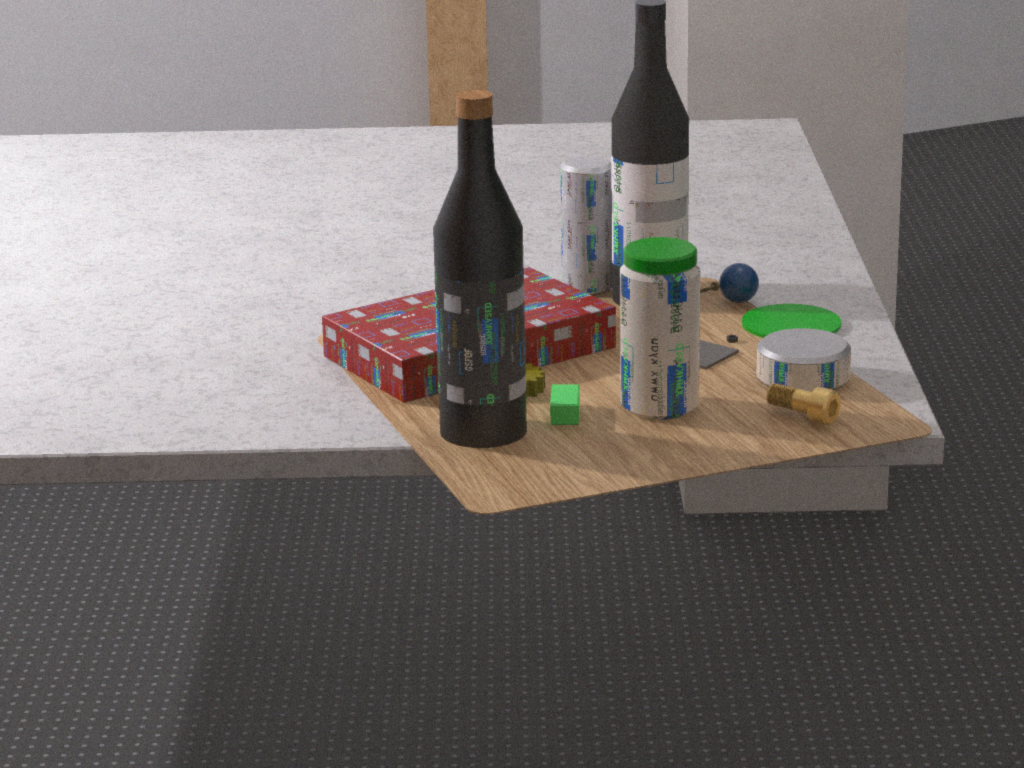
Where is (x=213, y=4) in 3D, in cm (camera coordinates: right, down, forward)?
(-59.8, -76.0, 468.1)

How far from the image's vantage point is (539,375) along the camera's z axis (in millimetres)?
2117

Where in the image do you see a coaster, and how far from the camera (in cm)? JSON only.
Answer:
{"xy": [789, 319], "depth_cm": 227.5}

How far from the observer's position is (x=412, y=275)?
7.999 feet

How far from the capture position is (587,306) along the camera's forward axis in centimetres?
221.0

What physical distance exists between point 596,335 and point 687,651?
39.93 inches

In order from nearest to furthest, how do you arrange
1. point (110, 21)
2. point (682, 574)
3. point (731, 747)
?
1. point (731, 747)
2. point (682, 574)
3. point (110, 21)

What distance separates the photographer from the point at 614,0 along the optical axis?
16.538 ft

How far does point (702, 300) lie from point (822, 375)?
27.4cm

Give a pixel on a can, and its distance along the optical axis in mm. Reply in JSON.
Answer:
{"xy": [586, 224], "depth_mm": 2330}

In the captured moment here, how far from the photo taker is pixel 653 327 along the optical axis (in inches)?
79.45

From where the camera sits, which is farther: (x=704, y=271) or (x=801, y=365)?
(x=704, y=271)

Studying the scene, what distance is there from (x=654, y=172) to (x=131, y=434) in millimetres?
575

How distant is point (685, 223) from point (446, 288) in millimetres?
418

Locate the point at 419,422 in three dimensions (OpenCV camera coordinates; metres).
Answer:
(-0.082, 0.034, 2.061)

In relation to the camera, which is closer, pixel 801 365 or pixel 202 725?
pixel 801 365

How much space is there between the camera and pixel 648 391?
2.041 m

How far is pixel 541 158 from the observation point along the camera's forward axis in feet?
9.301

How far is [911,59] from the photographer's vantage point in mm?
5401
